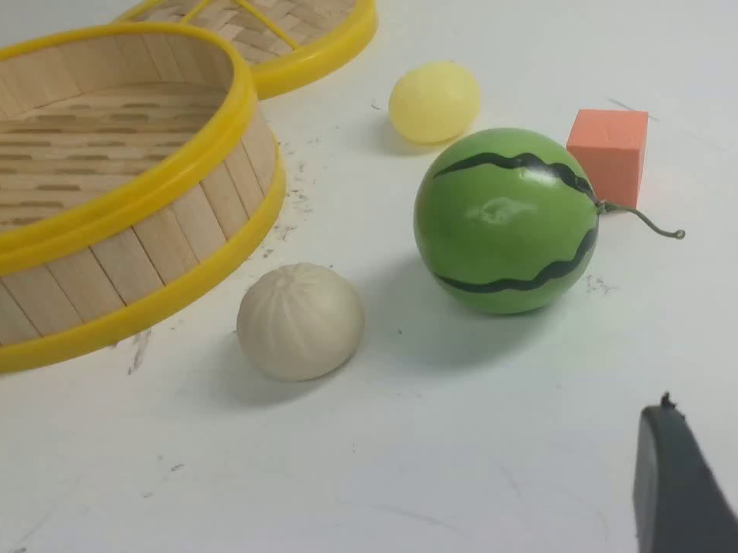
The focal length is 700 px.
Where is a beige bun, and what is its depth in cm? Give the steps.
Position in the image: (300, 320)
Endpoints: (241, 346), (359, 298)
Size in the image = √((359 - 241)² + (346 - 298)²) = 127 px
Physical size ≈ 5.0 cm
Depth = focal length × physical size / size in the image = 700 × 5.0 / 127 = 27.6 cm
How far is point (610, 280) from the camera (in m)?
0.313
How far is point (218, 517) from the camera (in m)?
0.252
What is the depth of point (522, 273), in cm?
26.3
